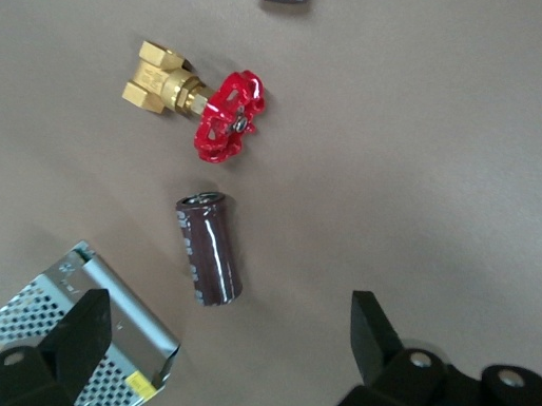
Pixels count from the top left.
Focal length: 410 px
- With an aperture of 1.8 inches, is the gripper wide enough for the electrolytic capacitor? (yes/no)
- yes
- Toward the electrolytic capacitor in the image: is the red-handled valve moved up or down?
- down
